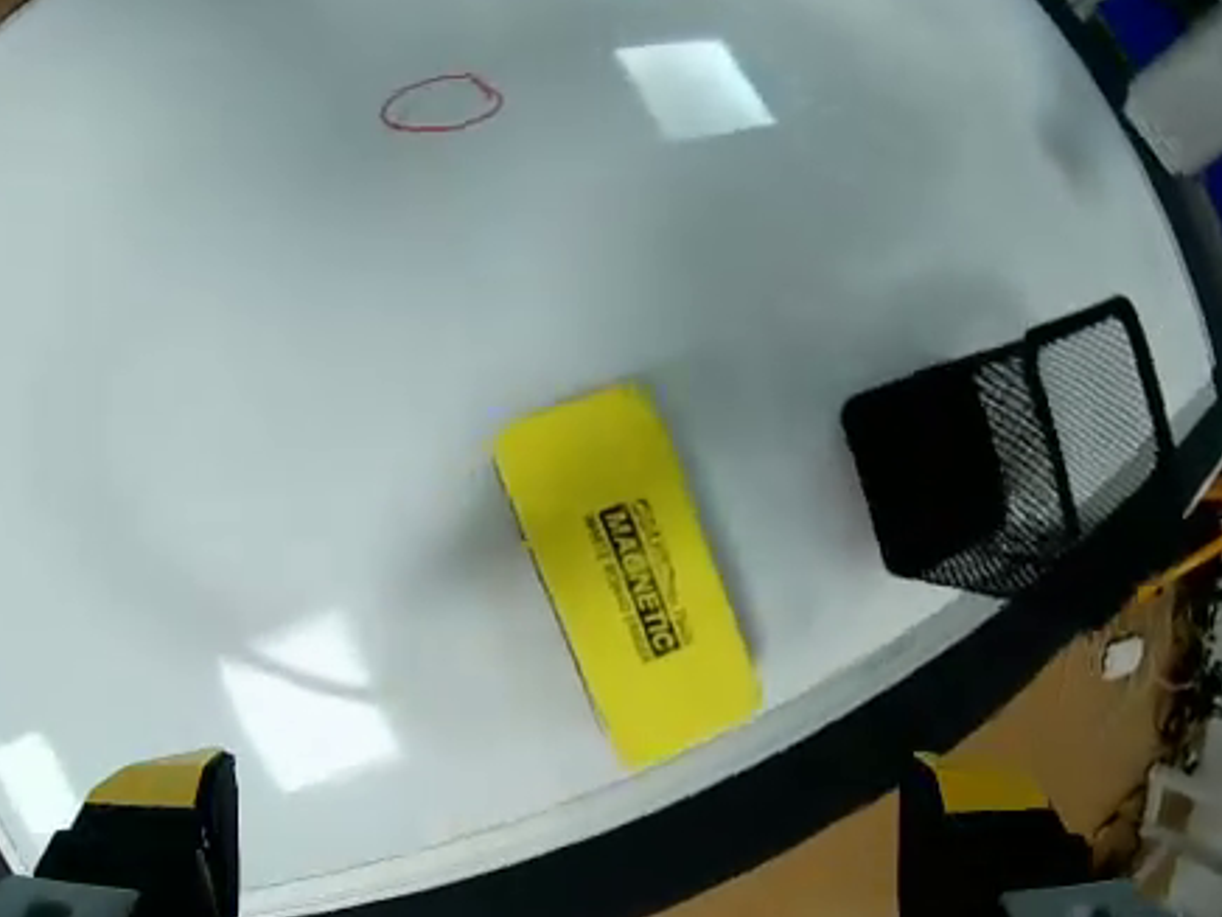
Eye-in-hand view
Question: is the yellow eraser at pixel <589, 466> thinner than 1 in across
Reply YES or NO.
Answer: NO

